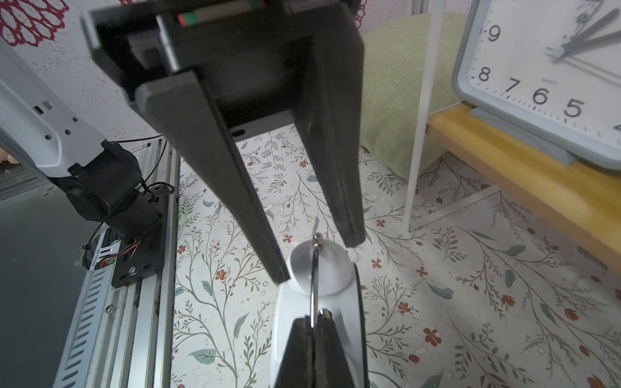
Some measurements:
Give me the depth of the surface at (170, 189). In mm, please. 492 mm
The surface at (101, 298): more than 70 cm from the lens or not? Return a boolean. false
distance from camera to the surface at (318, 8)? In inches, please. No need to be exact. 3 in
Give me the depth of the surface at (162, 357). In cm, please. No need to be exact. 28 cm
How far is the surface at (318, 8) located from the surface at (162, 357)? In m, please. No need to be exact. 0.36 m
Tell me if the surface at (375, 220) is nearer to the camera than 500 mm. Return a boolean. true
